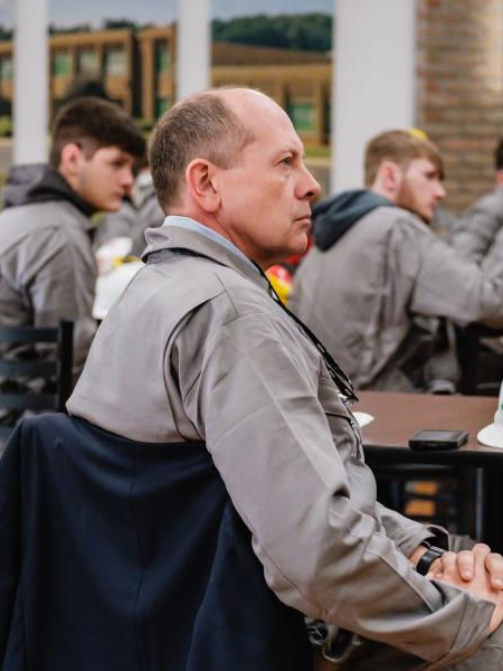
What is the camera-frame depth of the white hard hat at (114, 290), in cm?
464.8
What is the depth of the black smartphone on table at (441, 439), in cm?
242.2
